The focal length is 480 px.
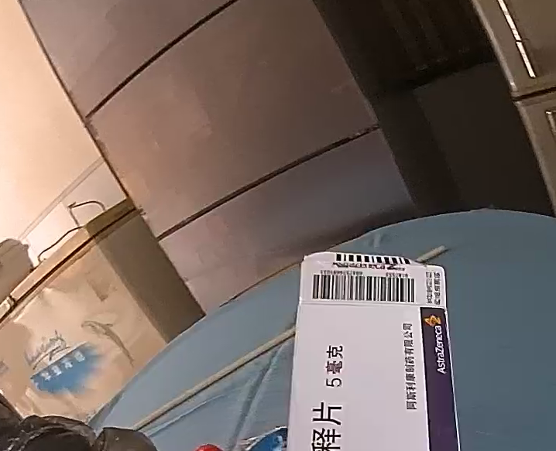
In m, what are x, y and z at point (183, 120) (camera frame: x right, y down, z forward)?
(-0.197, -0.226, 0.978)

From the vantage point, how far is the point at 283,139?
0.925 m

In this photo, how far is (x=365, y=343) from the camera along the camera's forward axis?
0.420 feet

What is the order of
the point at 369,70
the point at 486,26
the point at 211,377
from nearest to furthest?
the point at 211,377
the point at 486,26
the point at 369,70

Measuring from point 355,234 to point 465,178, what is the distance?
705 mm

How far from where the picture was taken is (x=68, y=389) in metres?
1.572

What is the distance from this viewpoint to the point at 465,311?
0.458m

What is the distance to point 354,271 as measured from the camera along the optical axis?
14.8cm

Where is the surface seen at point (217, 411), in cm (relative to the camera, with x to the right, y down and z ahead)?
(-7.9, 22.2, 55.7)

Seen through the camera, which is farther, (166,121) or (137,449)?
(166,121)

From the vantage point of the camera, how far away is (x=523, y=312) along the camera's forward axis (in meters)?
0.402

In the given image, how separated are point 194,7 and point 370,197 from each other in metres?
0.521

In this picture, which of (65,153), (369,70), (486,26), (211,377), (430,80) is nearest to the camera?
(211,377)

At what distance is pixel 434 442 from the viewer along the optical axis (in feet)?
0.340

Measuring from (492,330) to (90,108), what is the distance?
3.195 feet

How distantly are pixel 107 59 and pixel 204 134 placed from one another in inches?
11.78

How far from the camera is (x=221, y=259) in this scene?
1080mm

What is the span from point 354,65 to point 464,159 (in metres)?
0.765

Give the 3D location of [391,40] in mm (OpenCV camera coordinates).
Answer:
(328, -620, 1459)

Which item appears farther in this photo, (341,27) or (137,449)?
(341,27)

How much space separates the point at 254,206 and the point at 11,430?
86.1 centimetres

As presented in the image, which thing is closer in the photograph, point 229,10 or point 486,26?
point 486,26

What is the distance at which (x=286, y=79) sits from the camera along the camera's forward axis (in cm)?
87.9
